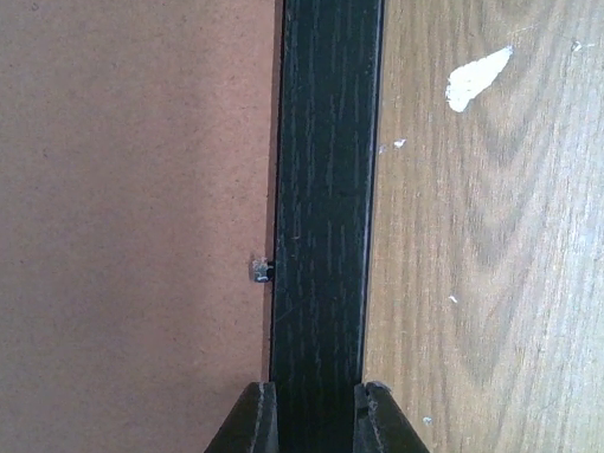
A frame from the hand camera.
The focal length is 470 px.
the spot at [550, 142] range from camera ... 13 cm
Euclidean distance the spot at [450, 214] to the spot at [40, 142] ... 13 cm
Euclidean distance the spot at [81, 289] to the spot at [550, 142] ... 15 cm
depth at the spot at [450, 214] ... 14 cm
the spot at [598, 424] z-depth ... 14 cm
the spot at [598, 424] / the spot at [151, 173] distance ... 16 cm
